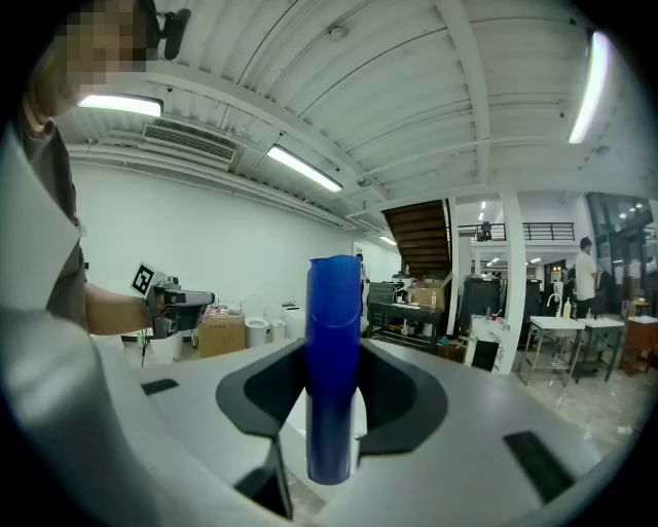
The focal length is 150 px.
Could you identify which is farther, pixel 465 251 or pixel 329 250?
pixel 329 250

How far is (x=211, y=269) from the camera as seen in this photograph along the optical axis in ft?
6.906

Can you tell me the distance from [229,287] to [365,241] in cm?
412.1

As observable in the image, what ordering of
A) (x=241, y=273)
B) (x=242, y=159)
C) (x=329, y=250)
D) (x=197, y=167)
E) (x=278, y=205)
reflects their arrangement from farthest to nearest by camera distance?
(x=329, y=250), (x=278, y=205), (x=241, y=273), (x=242, y=159), (x=197, y=167)

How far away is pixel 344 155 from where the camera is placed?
180.9cm

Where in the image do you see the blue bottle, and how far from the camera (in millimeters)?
(334, 351), 93 millimeters

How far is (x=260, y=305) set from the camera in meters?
2.418

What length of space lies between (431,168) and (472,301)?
206.2 cm

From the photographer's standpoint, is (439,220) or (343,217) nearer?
(439,220)

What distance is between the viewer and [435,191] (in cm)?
205.5

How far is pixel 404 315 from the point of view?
73.40 inches

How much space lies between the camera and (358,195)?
9.621ft

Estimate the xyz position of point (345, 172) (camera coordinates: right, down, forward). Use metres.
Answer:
(0.239, -1.427, 2.256)

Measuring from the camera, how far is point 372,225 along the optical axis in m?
3.945

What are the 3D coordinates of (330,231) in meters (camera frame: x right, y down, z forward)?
(-0.009, -0.807, 3.952)

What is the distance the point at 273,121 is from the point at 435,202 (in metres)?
2.838

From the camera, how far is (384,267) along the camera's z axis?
5960 mm

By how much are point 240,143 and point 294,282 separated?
2.579 m
